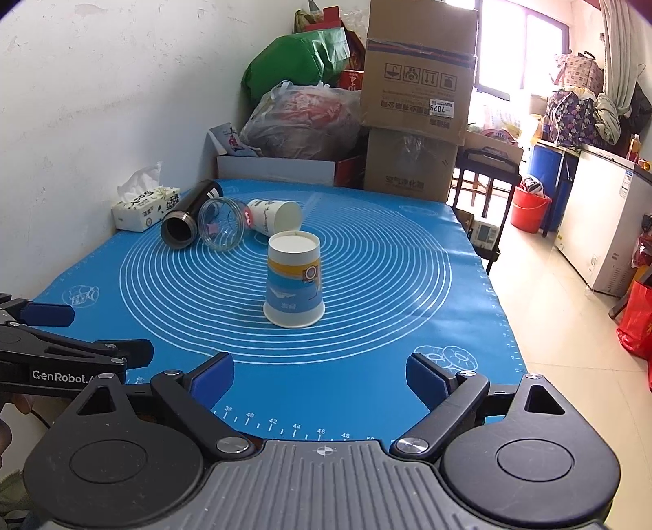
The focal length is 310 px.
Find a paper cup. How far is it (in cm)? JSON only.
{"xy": [293, 299], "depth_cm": 30.8}
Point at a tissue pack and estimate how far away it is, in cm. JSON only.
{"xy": [134, 216], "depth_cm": 48.7}
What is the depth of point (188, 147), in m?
0.694
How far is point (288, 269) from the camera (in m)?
0.293
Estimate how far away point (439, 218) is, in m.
0.646
